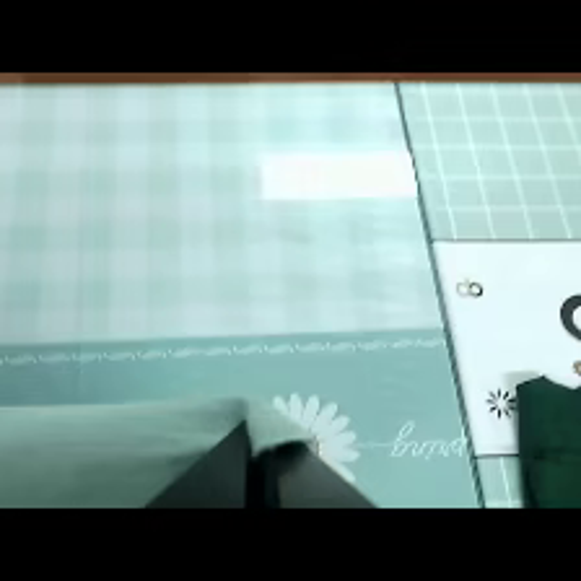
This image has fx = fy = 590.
**Question:** Between the point at (x=151, y=136) and the point at (x=167, y=219), how far is it? Give it in mm. Roughly is fine.
**Answer:** Best guess: 133 millimeters.

**Question:** What is the Euclidean distance between the point at (x=483, y=307) and the point at (x=517, y=250)? Give it in mm. Roughly is fine.
**Answer:** Just about 96 millimeters.

**Question:** Along the viewing direction, how far away is the point at (x=167, y=219)? Give it in mm. Roughly is fine.
**Answer:** Estimated at 727 millimeters.

**Question:** Please estimate how far the point at (x=169, y=304) lies from the point at (x=128, y=229). Give it in mm. Roughly is fine.
**Answer:** That's roughly 115 millimeters.

**Question:** For this image, determine the depth of the point at (x=172, y=92). Give it in mm. Roughly is fine.
**Answer:** The depth is 813 millimeters.

**Question:** 2000 millimeters — is the point at (x=128, y=229) closer than that to the camera?
**Answer:** Yes

